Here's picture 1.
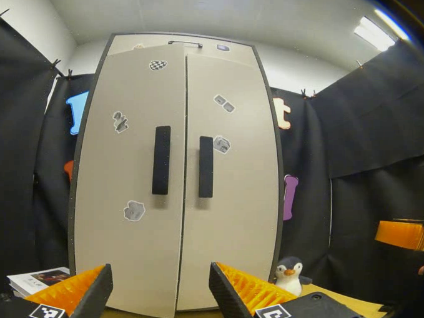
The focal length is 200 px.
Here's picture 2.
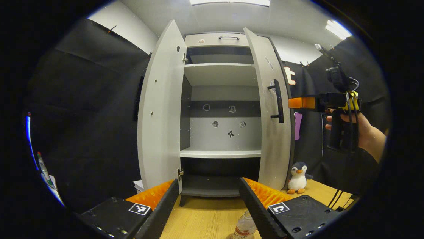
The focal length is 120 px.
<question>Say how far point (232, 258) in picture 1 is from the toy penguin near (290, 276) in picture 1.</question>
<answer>14.5 inches</answer>
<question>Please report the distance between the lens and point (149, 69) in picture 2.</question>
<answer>9.1 inches</answer>
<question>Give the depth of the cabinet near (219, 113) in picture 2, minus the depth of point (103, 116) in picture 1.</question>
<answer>13.1 inches</answer>
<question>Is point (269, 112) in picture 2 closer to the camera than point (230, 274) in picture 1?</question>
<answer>no</answer>
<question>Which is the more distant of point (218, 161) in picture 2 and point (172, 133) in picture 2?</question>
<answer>point (218, 161) in picture 2</answer>
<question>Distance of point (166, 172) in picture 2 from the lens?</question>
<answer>12.1 inches</answer>
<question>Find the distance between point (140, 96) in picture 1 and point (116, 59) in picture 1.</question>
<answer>7.4 inches</answer>
